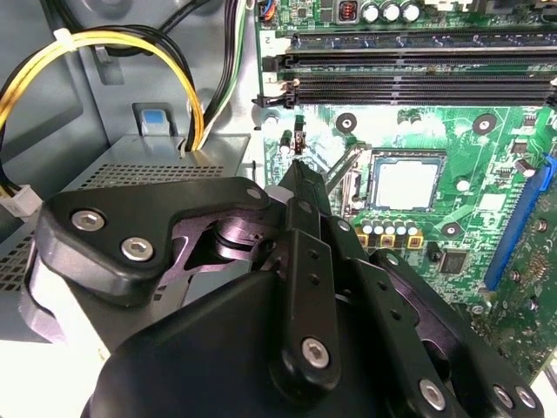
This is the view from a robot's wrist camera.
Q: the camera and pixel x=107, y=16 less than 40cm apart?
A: Yes
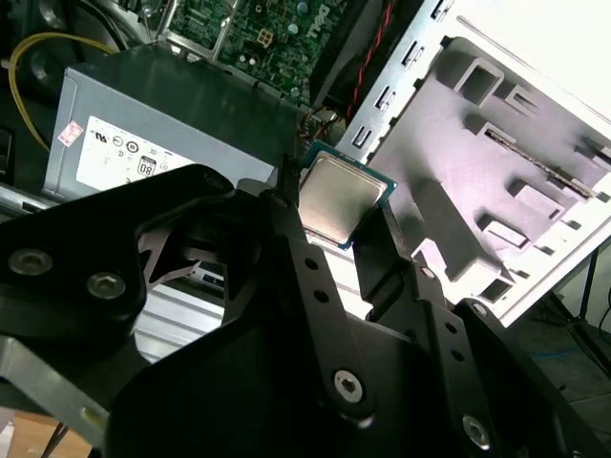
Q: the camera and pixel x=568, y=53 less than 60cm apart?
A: Yes
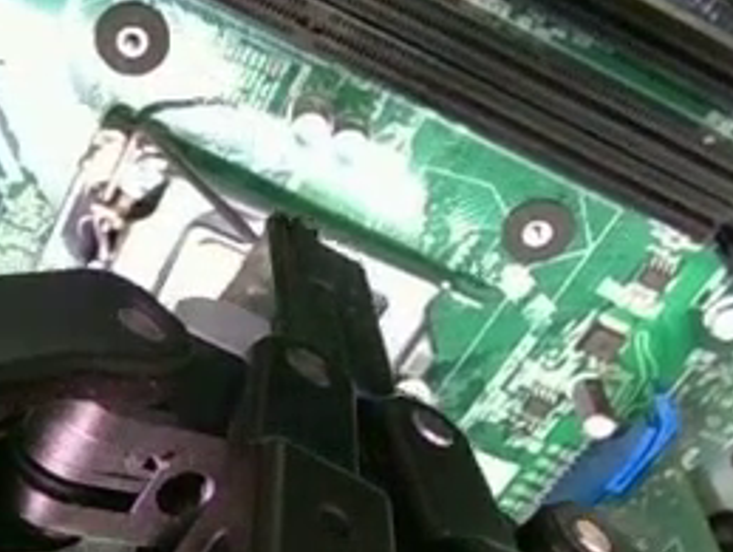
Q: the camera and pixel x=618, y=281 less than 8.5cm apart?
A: No
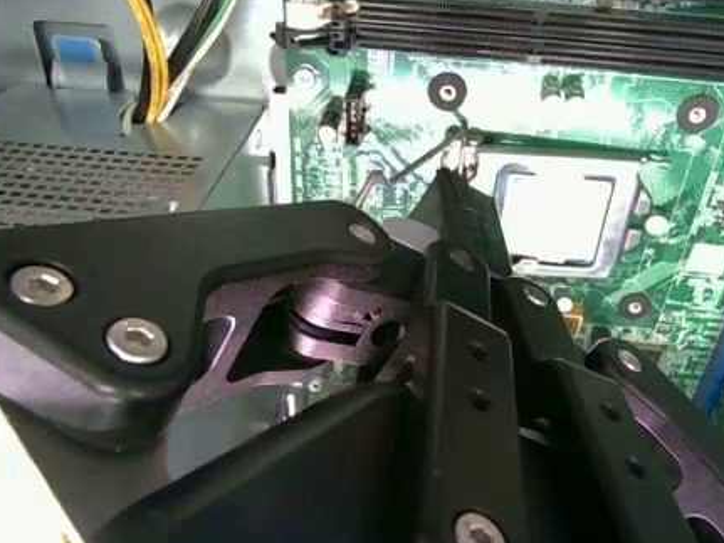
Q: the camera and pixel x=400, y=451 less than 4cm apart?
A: No
